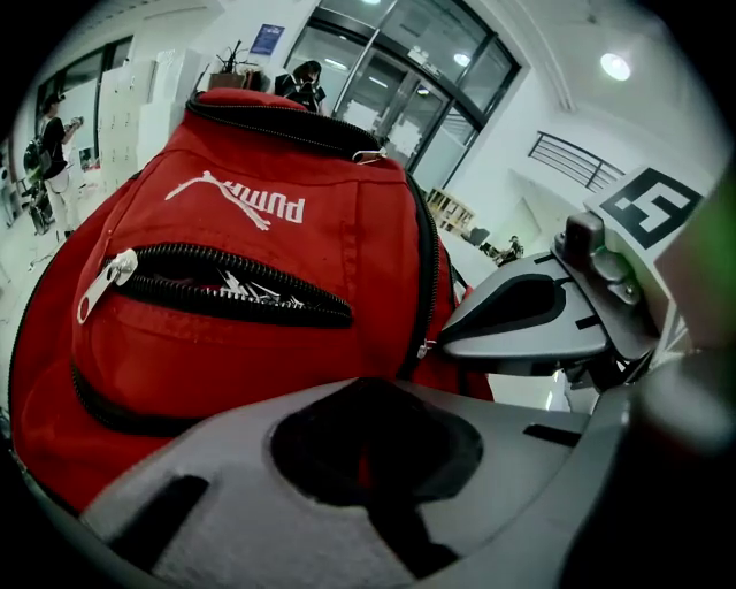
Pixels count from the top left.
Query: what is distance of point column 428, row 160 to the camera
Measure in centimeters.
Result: 279.4 cm
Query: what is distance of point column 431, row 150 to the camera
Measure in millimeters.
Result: 2635 mm
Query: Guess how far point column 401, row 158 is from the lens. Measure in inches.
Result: 104.8 in
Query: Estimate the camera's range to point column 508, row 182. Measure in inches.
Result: 119.5 in
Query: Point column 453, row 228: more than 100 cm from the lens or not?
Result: yes
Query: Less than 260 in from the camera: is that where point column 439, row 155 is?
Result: yes
